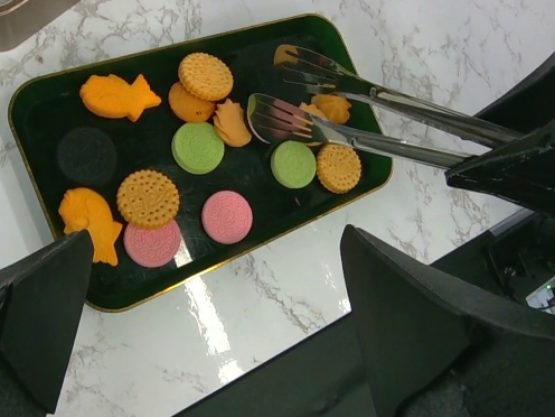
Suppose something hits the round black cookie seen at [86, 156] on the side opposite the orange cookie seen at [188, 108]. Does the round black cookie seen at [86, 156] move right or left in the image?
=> Right
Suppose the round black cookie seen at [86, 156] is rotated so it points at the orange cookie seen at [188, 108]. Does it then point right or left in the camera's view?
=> Right
